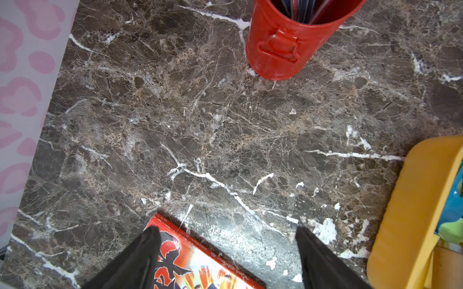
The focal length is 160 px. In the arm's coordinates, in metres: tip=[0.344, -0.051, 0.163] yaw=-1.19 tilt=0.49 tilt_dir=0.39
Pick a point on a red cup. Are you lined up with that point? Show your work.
Red cup: pixel (283, 42)
Spot straight below the gripper: (228, 181)
Offset right in the picture: about 0.051 m
Offset up in the picture: about 0.136 m
Picture right, in the arm's axes = (cos(yaw), sin(yaw)) = (cos(-1.19), sin(-1.19)) = (0.372, -0.928)
Picture up, in the arm's axes = (-sin(yaw), cos(yaw)) = (0.928, 0.372)
Move = offset right * picture right + offset up * picture up = 0.051 * (0.372, -0.928) + 0.136 * (0.928, 0.372) = (0.145, 0.003) m
Goal = tip + move = (0.344, -0.051) + (0.145, 0.003) = (0.489, -0.048) m
Distance to move = sqrt(0.145^2 + 0.003^2) = 0.145 m
Lined up (within 0.02 m)? 0.145 >= 0.02, so no
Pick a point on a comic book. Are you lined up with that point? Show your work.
Comic book: pixel (190, 267)
Spot straight below the gripper: (228, 181)
Offset right in the picture: about -0.054 m
Offset up in the picture: about -0.114 m
Picture right, in the arm's axes = (cos(yaw), sin(yaw)) = (cos(-1.19), sin(-1.19)) = (0.372, -0.928)
Picture up, in the arm's axes = (-sin(yaw), cos(yaw)) = (0.928, 0.372)
Move = offset right * picture right + offset up * picture up = -0.054 * (0.372, -0.928) + (-0.114) * (0.928, 0.372) = (-0.126, 0.008) m
Goal = tip + move = (0.344, -0.051) + (-0.126, 0.008) = (0.218, -0.043) m
Distance to move = sqrt((-0.126)^2 + 0.008^2) = 0.126 m
Lined up (within 0.02 m)? 0.126 >= 0.02, so no
